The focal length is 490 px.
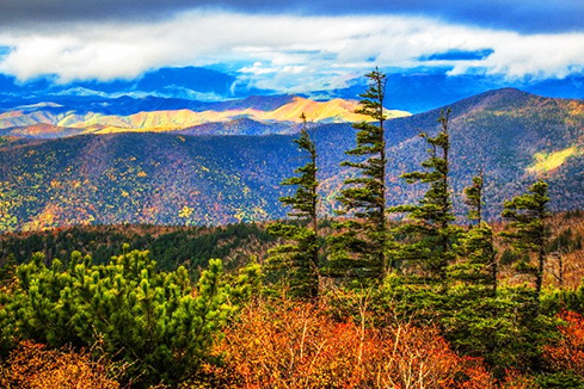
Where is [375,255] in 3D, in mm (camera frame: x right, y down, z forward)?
(5448, 3990, 31867)

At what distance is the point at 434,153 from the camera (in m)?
30.0

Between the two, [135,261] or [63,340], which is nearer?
[63,340]

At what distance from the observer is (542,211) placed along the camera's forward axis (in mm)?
26733

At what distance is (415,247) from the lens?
97.1ft

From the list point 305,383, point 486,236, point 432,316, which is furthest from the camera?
point 432,316

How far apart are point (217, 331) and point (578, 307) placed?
2724 cm

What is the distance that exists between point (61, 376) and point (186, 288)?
31.7 feet

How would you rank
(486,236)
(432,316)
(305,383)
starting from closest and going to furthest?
1. (305,383)
2. (486,236)
3. (432,316)

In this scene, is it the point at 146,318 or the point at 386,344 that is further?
the point at 386,344

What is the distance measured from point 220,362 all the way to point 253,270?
32.3 ft

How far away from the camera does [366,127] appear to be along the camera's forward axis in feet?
97.2

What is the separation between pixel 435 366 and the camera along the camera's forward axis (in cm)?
2147

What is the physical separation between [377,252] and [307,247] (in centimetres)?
459

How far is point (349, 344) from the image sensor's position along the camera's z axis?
84.8 ft

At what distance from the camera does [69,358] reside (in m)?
19.2

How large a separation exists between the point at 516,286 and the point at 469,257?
355 centimetres

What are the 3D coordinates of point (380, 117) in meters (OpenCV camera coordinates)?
(5.46, -4.74, 29.72)

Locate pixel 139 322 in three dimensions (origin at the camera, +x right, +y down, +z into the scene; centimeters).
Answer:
(-607, 510, 1985)

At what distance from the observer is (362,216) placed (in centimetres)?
3150

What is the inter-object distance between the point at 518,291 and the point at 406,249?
651 centimetres

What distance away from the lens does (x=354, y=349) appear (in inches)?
972

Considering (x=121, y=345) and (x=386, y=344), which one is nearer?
(x=121, y=345)
